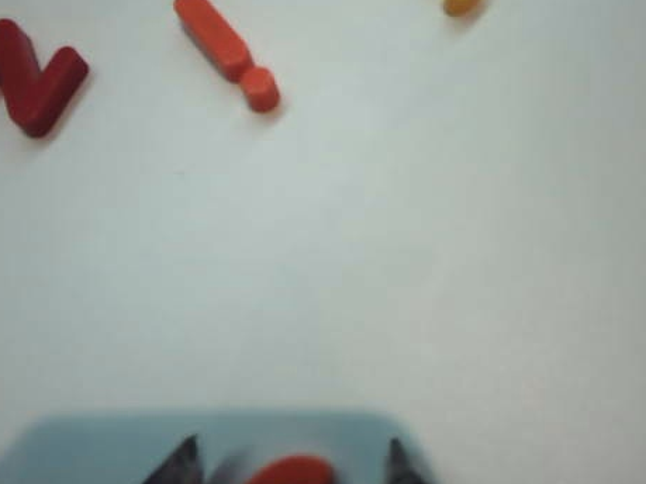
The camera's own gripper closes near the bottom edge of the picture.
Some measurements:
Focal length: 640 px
end effector line-up move for the dark red zigzag letter at (x=2, y=61): left 0.06 metres; up 0.04 metres
gripper advance to level with the dark red zigzag letter at (x=2, y=61): 0.07 metres
